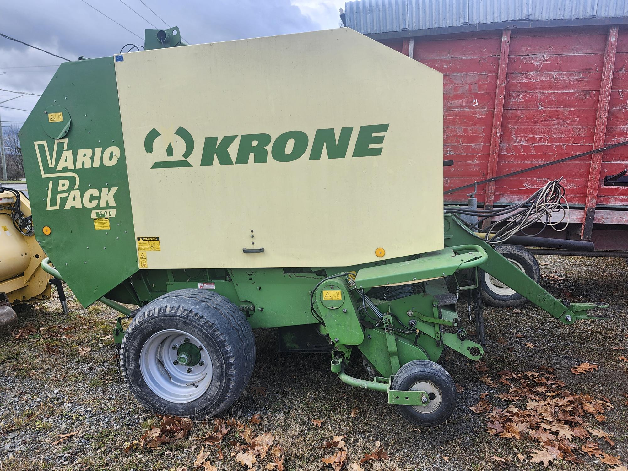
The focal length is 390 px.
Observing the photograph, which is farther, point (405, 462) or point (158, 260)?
point (158, 260)

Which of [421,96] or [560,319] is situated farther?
[560,319]

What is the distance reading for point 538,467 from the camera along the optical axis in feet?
8.04

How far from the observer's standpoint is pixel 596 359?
151 inches

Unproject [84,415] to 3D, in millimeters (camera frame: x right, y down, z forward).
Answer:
(-1825, 1433, 3082)

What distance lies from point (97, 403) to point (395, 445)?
96.2 inches

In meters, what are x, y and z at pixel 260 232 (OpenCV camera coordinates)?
(-0.40, -0.02, 2.91)

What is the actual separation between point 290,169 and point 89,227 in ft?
5.54

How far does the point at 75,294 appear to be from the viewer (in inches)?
124

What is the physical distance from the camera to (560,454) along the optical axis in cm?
252

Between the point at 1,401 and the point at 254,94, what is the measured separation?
11.0 feet

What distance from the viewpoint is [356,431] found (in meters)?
2.80

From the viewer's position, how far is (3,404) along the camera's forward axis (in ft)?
10.7

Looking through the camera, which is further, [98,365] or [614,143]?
[614,143]

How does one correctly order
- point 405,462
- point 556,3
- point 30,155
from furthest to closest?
point 556,3
point 30,155
point 405,462

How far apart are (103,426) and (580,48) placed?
247 inches

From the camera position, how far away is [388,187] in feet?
8.97

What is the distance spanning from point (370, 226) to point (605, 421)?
2.25m

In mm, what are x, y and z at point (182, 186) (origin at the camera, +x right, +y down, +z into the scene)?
(-989, -371, 2918)

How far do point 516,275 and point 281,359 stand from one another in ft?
7.65

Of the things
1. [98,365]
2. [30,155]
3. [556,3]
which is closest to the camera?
[30,155]

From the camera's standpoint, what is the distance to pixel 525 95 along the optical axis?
4.81 m

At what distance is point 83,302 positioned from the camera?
3182 mm
